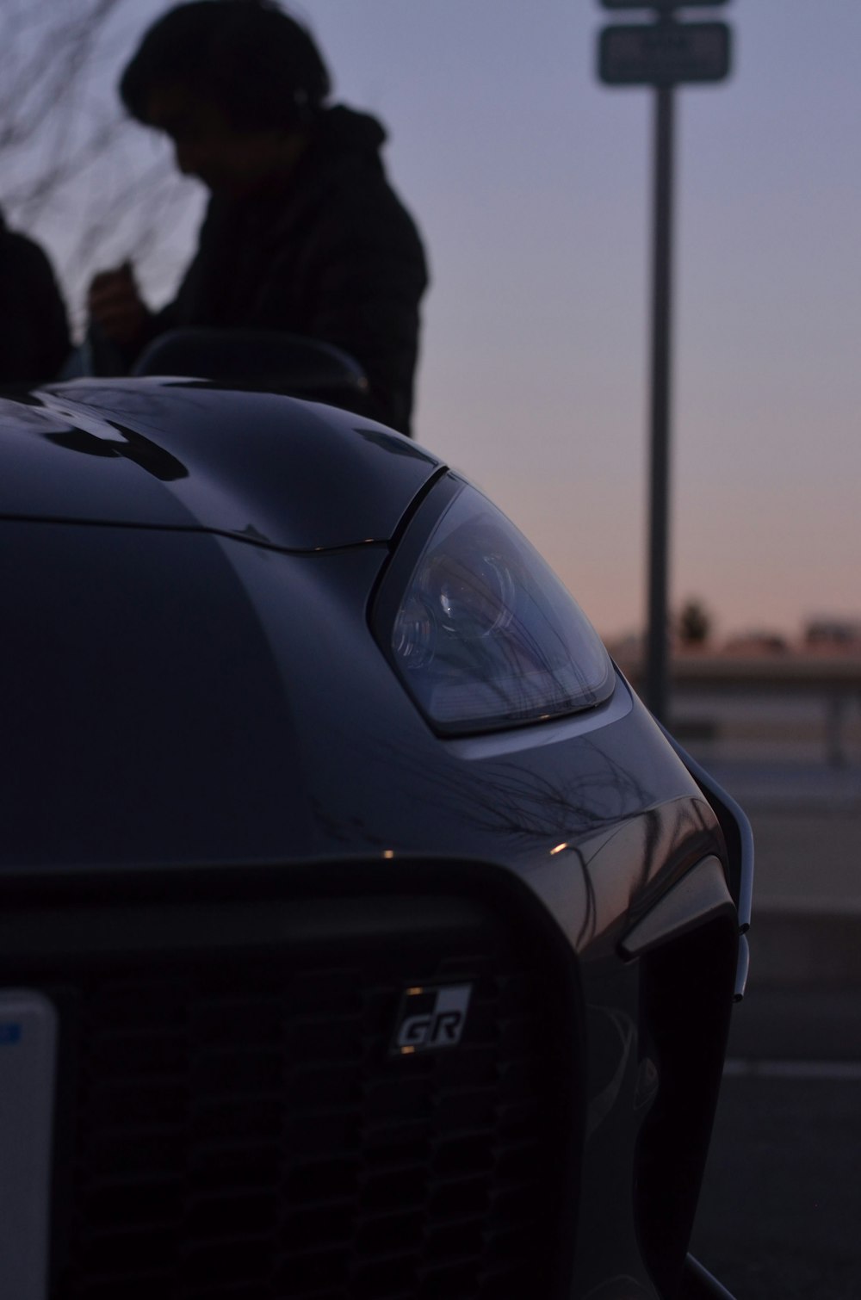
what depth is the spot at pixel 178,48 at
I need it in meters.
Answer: The spot at pixel 178,48 sits about 2.604 m away.
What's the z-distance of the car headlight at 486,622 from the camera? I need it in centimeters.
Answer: I'd estimate 181.7 cm.
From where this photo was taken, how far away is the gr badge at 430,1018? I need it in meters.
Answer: Approximately 1.631 m.
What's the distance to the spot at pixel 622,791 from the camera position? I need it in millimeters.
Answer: Roughly 1744 mm from the viewpoint.
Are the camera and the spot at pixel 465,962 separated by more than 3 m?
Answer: no
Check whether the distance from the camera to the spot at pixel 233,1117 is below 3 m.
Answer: yes
